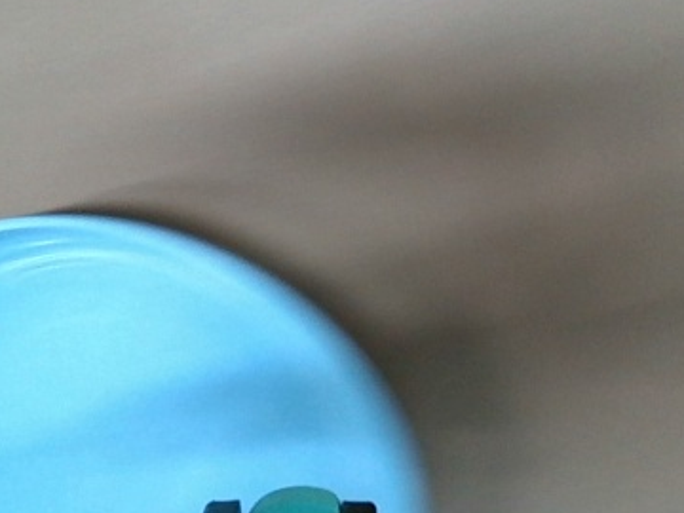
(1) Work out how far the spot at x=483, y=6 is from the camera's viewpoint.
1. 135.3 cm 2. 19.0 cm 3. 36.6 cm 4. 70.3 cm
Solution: 2
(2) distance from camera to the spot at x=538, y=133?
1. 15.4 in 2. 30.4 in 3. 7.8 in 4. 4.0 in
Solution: 3
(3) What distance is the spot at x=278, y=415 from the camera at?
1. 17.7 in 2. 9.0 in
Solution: 2
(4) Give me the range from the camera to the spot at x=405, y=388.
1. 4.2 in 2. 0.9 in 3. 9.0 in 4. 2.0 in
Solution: 3
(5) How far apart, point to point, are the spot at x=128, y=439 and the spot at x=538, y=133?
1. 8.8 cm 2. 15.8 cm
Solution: 2
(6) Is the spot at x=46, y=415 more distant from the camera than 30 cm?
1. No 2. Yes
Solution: 1
